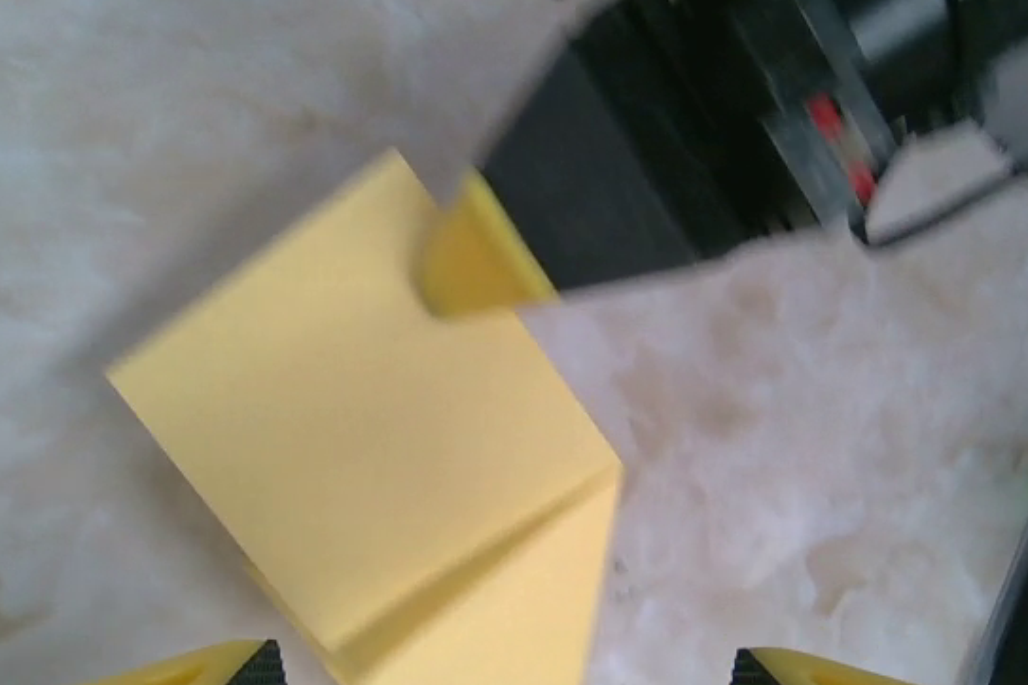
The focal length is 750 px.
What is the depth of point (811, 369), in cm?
35.0
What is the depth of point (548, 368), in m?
0.201
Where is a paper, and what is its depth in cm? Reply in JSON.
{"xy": [366, 424], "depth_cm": 19.6}
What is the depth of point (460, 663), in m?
0.194
